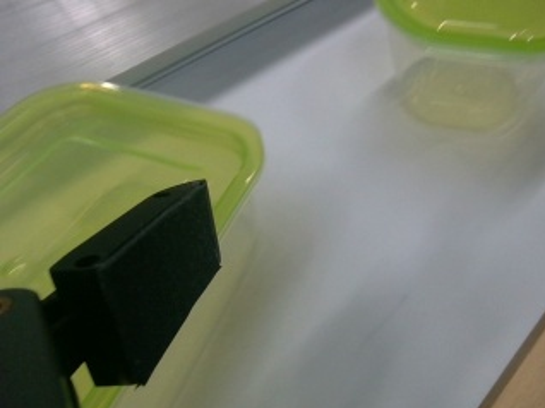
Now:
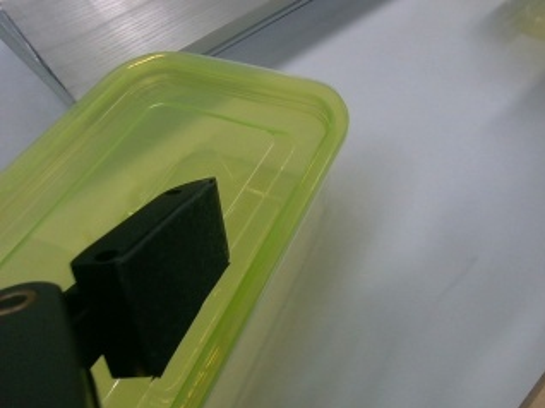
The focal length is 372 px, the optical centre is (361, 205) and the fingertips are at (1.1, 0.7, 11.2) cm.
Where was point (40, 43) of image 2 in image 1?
out of view
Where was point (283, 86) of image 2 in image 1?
[203, 120]
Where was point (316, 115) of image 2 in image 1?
[234, 149]
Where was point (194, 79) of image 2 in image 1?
[114, 112]
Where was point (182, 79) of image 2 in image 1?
[98, 114]
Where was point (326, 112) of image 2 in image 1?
[243, 146]
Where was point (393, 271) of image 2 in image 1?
[321, 310]
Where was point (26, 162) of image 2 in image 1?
out of view
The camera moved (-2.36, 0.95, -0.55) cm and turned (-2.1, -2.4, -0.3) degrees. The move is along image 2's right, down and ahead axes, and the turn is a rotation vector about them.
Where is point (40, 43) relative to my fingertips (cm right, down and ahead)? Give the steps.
In image 1: out of view, so can't triangulate
Depth by eye ≈ 22.9 cm
Right of the camera ≈ -20.0 cm
Down from the camera ≈ -10.0 cm
Offset = (right, down, depth) - fingertips = (-20.0, -10.0, 22.9) - (1.1, 0.7, 11.2) = (-21.1, -10.7, 11.7) cm
If I closed now, would that point be between the fingertips? no
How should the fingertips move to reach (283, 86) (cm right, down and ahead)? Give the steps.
In image 1: (203, 120)
Lens distortion: small
Without the rotation = (203, 120) rotated by (2.1, 2.4, 0.3) degrees = (220, 106)
Parallax in x = 220 - 283 = -63 px
Pixels from centre = 220 - 361 = -141 px
Depth = (focal length · move right - pixels from centre · move ahead) / parallax = (372 · (-2.36) - (-141) · (-0.55)) / (-63) = (-877.92 - 77.55) / (-63) = -955.47 / (-63) = 15.2 cm
Right of the camera = (x - centre x) · depth / focal length = (283 - 361) · 15.2 / 372 = -3.2 cm
Down from the camera = (y - centre y) · depth / focal length = (86 - 205) · 15.2 / 372 = -4.9 cm
Offset = (right, down, depth) - fingertips = (-3.2, -4.9, 15.2) - (1.1, 0.7, 11.2) = (-4.3, -5.6, 4.0) cm
If I closed now, would that point be between the fingertips? no
